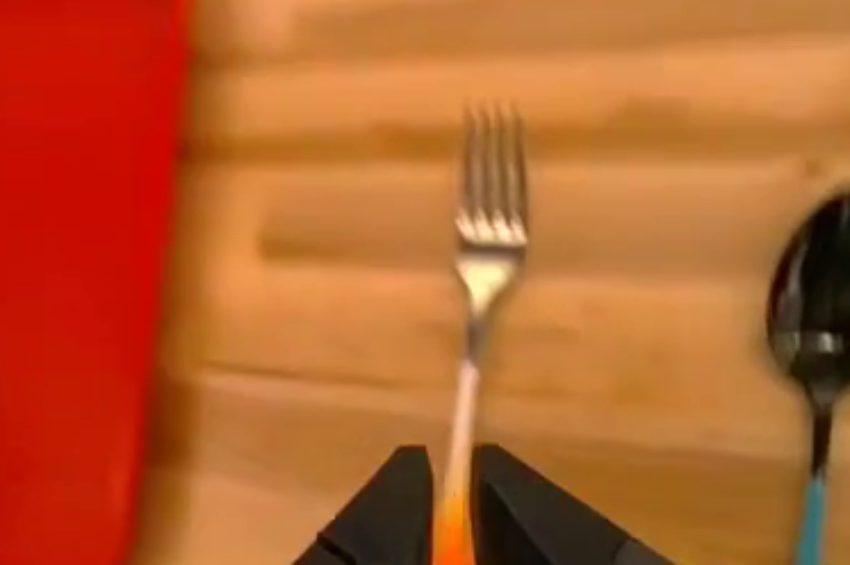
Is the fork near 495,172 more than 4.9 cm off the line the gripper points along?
no

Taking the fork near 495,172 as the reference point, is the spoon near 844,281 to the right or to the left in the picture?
right

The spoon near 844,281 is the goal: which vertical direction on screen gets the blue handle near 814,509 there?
up

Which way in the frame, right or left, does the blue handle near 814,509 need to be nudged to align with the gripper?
left

